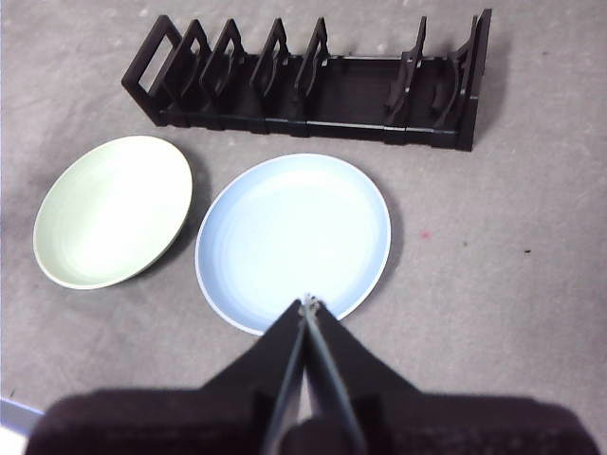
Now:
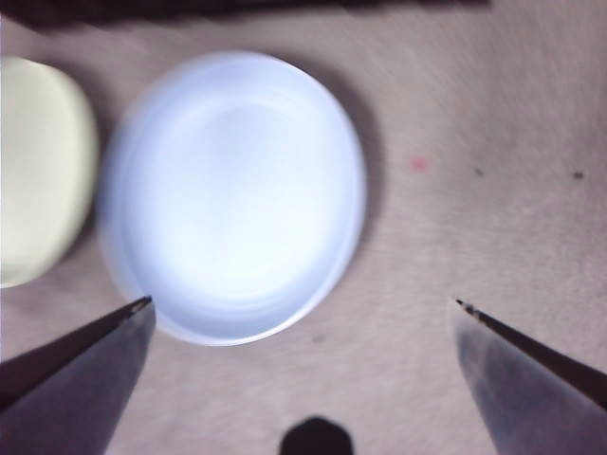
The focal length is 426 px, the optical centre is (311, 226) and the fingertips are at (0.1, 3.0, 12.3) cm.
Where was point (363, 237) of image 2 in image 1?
[386, 278]
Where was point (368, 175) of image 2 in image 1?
[392, 239]
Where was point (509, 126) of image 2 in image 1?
[484, 218]
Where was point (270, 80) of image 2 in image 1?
[332, 171]
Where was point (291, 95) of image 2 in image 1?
[344, 182]
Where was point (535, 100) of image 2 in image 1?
[500, 205]
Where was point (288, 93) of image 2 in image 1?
[342, 181]
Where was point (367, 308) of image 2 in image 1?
[384, 327]
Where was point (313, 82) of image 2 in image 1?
[361, 174]
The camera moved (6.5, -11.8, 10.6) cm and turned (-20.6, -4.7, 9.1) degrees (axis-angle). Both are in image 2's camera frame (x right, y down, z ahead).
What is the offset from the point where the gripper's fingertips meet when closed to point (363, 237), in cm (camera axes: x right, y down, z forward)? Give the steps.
Same point in image 1: (386, 278)
Lens distortion: small
Without the rotation = (386, 278) rotated by (20.6, 4.7, -9.1) degrees = (420, 106)
Shift in y = 106 - 237 = -131 px
Pixels from centre = 106 - 226 = -120 px
Depth = (focal length * move down - pixels from centre * move ahead) / shift = (426 * (-11.8) - (-120) * 10.6) / (-131) = (-5026.8 - (-1272)) / (-131) = -3754.8 / (-131) = 28.7 cm
Right of the camera = (x - centre x) * depth / focal length = (363 - 311) * 28.7 / 426 = 3.5 cm
Down from the camera = (y - centre y) * depth / focal length = (237 - 226) * 28.7 / 426 = 0.7 cm
Offset = (right, down, depth) - fingertips = (3.5, 0.7, 28.7) - (0.1, 3.0, 12.3) = (3.4, -2.3, 16.4) cm
Between the fingers? no
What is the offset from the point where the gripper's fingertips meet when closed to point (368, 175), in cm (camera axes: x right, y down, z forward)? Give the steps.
Same point in image 1: (392, 239)
Lens distortion: small
Without the rotation = (392, 239) rotated by (20.6, 4.7, -9.1) degrees = (424, 62)
Shift in y = 62 - 175 = -113 px
Pixels from centre = 62 - 226 = -164 px
Depth = (focal length * move down - pixels from centre * move ahead) / shift = (426 * (-11.8) - (-164) * 10.6) / (-113) = (-5026.8 - (-1738.4)) / (-113) = -3288.4 / (-113) = 29.1 cm
Right of the camera = (x - centre x) * depth / focal length = (368 - 311) * 29.1 / 426 = 3.9 cm
Down from the camera = (y - centre y) * depth / focal length = (175 - 226) * 29.1 / 426 = -3.5 cm
Offset = (right, down, depth) - fingertips = (3.9, -3.5, 29.1) - (0.1, 3.0, 12.3) = (3.8, -6.5, 16.8) cm
Between the fingers? no
